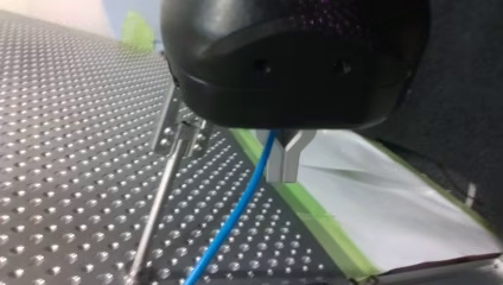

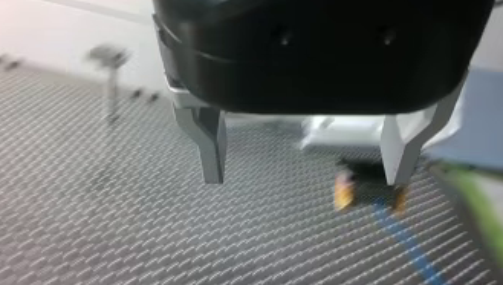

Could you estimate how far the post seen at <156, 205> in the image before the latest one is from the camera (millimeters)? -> Roughly 225 mm.
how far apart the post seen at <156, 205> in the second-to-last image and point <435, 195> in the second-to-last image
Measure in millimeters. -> Roughly 633 mm.
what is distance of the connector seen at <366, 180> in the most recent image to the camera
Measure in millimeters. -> Roughly 423 mm.
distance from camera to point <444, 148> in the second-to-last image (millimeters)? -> Roughly 795 mm.
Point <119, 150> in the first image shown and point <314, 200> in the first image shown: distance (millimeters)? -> Roughly 238 mm.
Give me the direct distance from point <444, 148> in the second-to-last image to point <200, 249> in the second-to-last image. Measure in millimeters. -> Roughly 683 mm.
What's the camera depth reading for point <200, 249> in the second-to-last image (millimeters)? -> Roughly 300 mm.
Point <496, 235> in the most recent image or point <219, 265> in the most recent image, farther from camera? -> Point <496, 235> in the most recent image.
